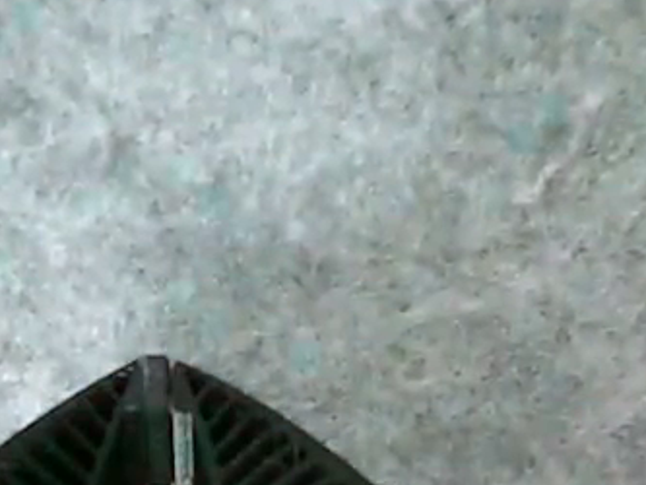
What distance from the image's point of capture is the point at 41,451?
102 millimetres

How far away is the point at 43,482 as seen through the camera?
9.7 cm

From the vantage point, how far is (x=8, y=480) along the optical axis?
9.6 centimetres

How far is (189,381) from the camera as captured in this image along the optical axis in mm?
121

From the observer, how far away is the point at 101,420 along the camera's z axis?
0.366 ft

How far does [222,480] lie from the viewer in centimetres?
10.2

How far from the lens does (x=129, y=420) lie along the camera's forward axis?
11.2 cm
